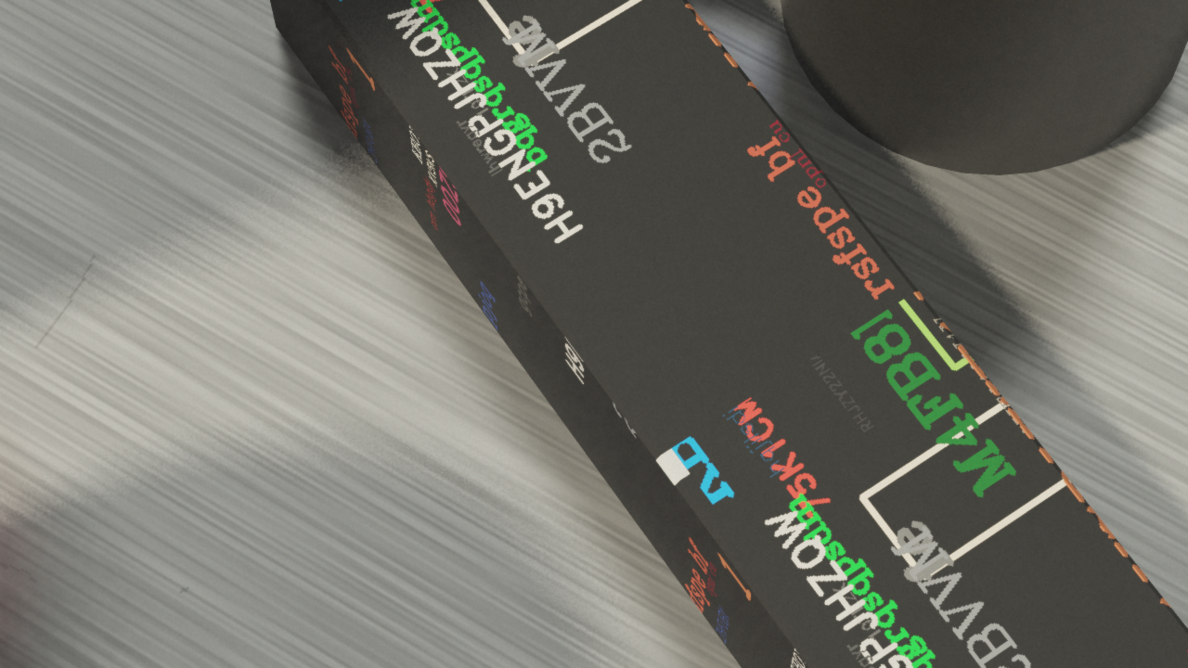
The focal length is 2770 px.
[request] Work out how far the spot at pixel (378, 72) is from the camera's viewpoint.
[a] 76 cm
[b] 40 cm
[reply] [b]
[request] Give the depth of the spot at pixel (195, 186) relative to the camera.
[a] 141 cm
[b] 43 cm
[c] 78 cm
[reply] [b]
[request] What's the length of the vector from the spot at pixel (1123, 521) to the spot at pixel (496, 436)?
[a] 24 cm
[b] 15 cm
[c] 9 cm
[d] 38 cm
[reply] [c]
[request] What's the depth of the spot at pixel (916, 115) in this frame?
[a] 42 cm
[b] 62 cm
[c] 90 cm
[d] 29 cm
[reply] [a]
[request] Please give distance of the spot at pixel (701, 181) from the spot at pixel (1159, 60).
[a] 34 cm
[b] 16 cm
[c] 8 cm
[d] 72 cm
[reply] [c]
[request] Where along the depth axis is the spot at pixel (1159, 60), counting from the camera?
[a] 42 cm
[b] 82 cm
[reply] [a]
